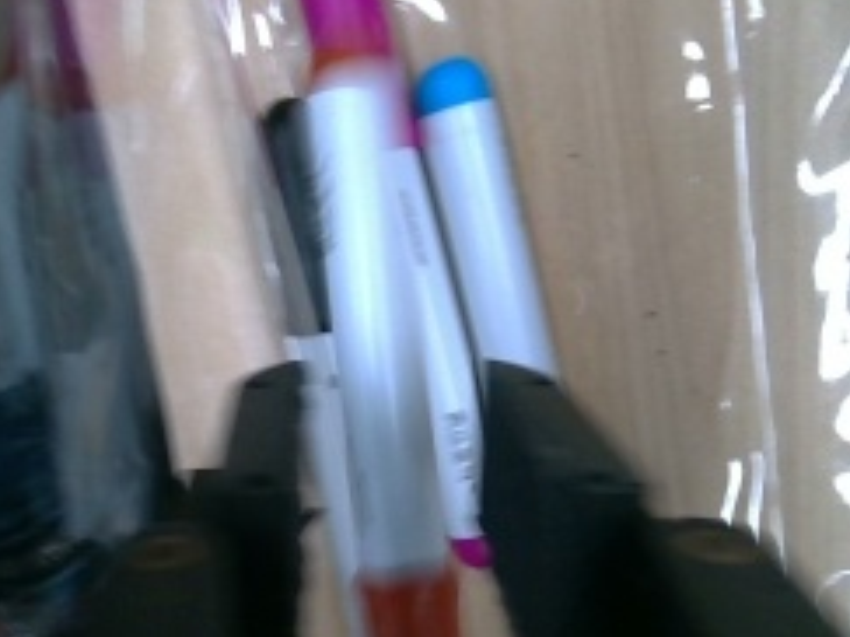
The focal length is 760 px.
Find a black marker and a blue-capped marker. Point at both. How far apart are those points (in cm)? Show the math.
Black marker: pixel (288, 180), depth: about 15.2 cm
Blue-capped marker: pixel (487, 215), depth: about 14.5 cm
Gap across the image: about 3.9 cm
Depth gap = 15.2 - 14.5 = 0.7 cm
Straight-line distance = sqrt(gap across the image^2 + depth gap^2) = sqrt(3.9^2 + 0.7^2) = 4.0 cm
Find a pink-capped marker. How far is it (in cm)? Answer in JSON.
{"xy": [369, 246], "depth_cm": 14.7}
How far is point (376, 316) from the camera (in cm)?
14.8
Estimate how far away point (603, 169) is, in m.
0.155
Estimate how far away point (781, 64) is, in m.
0.145
